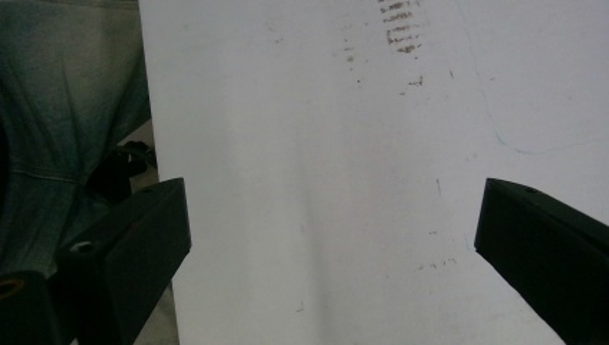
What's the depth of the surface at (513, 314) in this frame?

Close to 10.2 in.

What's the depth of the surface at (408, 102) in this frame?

Close to 11.1 in.

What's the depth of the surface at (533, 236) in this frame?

Close to 3.0 in.

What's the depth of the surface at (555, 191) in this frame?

Close to 10.9 in.

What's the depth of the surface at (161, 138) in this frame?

Close to 10.6 in.

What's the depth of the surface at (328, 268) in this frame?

Close to 10.2 in.

